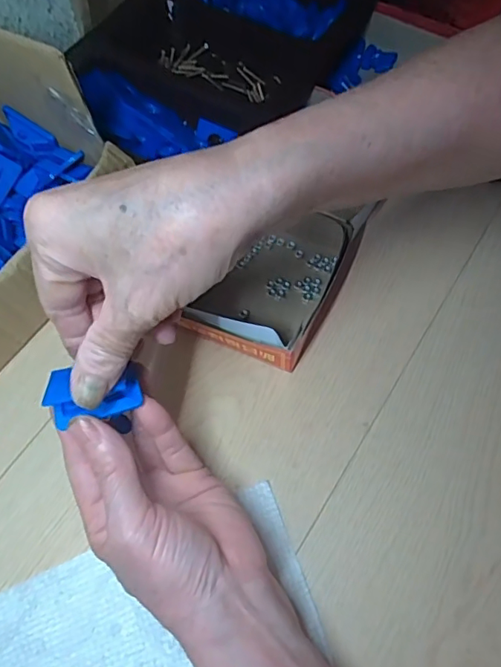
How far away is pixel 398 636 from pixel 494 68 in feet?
1.005

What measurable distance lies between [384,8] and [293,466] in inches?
16.67

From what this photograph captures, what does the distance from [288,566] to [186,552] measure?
3.77 inches

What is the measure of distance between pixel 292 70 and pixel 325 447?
348mm

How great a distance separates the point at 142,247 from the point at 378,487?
0.223m

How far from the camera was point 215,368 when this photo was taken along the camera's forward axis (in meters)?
0.378

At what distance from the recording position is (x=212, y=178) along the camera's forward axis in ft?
0.669

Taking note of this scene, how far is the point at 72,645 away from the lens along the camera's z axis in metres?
0.295

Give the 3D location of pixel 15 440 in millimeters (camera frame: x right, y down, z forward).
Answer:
(-161, 75, 353)

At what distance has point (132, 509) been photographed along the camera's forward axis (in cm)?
24.6

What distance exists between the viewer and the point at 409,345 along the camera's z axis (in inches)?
14.74

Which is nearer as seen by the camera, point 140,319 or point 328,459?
point 140,319

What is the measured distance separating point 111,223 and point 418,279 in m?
0.266

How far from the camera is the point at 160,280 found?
216 mm

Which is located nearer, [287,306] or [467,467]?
[467,467]

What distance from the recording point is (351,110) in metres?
0.214

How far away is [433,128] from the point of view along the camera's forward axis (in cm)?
22.6

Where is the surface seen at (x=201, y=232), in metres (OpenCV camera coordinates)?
(-0.019, -0.040, 0.205)

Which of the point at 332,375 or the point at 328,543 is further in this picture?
the point at 332,375

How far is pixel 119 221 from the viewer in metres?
0.209

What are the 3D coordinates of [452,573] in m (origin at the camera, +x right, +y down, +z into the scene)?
(0.127, 0.152, 0.300)

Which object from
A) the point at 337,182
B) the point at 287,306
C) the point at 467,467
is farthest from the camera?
the point at 287,306

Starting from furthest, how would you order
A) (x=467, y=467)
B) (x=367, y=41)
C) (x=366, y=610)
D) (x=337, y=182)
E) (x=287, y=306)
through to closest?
(x=367, y=41)
(x=287, y=306)
(x=467, y=467)
(x=366, y=610)
(x=337, y=182)
